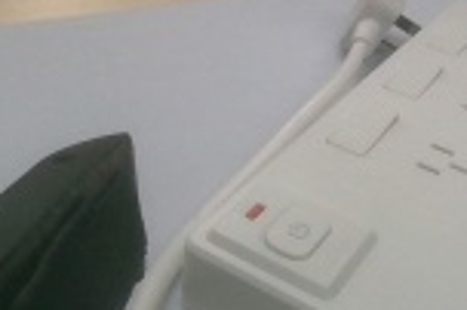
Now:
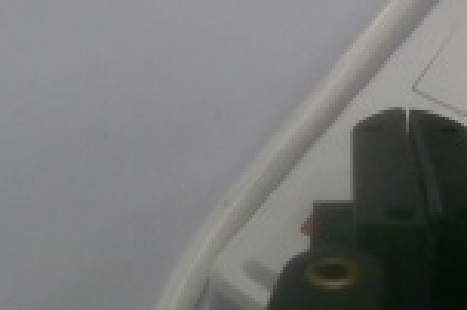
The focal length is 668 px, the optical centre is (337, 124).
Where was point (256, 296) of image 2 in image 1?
[214, 251]
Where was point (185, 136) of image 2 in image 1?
[166, 182]
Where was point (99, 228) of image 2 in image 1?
hidden
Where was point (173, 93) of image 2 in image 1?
[158, 155]
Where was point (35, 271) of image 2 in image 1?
hidden
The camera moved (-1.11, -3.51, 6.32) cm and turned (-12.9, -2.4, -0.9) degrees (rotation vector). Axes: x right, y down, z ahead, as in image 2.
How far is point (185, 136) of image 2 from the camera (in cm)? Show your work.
Same point in image 1: (166, 182)
Lens distortion: small
Without the rotation = (166, 182) rotated by (12.9, 2.4, 0.9) degrees = (195, 29)
Parallax in y = 29 − 136 = -107 px
Pixels from centre = 29 − 124 = -95 px
Depth = (focal length × move down − pixels from centre × move ahead) / parallax = (668 × (-3.51) − (-95) × 6.32) / (-107) = (-2344.68 − (-600.4)) / (-107) = -1744.28 / (-107) = 16.3 cm
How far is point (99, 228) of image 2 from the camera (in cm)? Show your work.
Same point in image 1: hidden, so can't triangulate
Depth ≈ 14.3 cm
